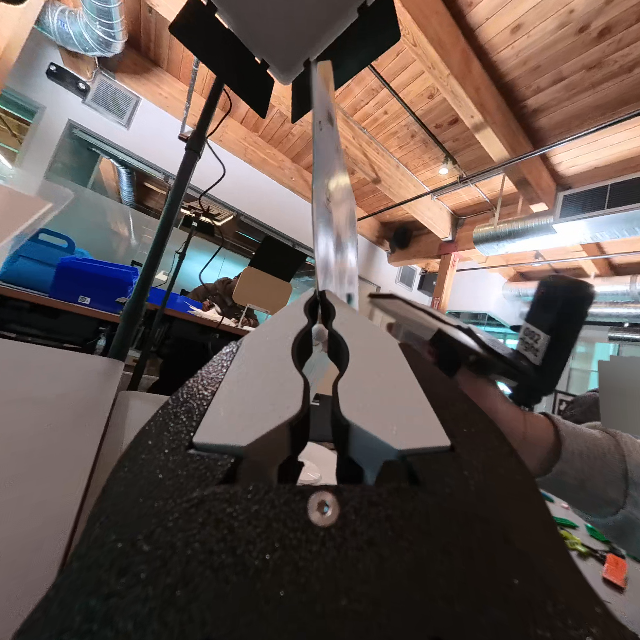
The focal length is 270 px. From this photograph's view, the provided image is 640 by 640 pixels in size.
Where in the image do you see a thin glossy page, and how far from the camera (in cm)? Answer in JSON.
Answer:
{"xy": [332, 204], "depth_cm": 17.0}

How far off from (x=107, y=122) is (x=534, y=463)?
4291 millimetres

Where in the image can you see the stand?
(319,333)

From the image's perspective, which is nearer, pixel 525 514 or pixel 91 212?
pixel 525 514

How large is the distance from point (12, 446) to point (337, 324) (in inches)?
7.63

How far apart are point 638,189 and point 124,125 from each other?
4.829m

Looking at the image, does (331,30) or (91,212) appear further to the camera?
(91,212)

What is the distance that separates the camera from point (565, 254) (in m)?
4.376

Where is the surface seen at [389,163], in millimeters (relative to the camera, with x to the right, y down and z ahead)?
(866, -1938, 3404)

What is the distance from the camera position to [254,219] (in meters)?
3.900

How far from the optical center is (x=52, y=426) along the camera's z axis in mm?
182

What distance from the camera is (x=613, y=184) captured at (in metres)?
2.259

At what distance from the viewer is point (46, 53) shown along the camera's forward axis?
103.19 inches

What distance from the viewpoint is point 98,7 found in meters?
1.819

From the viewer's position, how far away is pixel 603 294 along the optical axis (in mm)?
4015

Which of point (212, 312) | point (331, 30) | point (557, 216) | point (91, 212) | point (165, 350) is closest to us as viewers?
point (331, 30)

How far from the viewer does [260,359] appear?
88mm

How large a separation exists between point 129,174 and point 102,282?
289.9 cm

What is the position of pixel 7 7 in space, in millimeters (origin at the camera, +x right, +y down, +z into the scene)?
(-1879, -1876, 1637)
